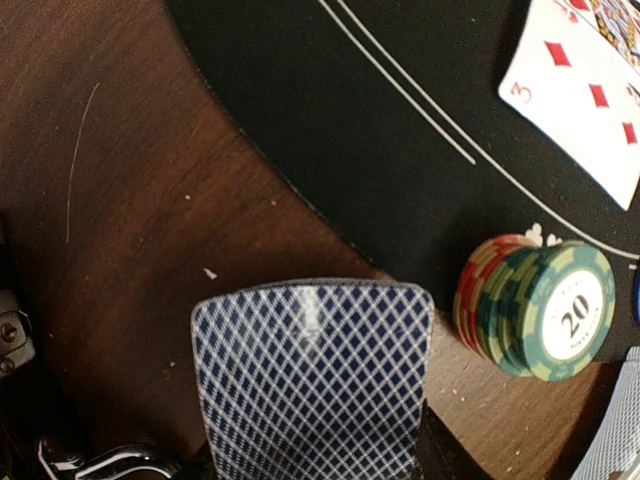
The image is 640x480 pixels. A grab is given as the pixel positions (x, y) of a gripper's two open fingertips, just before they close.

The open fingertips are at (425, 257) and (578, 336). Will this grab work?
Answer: Yes

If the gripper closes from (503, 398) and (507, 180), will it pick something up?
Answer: Yes

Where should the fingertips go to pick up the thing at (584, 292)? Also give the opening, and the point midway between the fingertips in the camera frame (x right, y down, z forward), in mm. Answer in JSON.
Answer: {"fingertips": [[478, 386], [550, 206]], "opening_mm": 65, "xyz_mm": [62, 16, 98]}

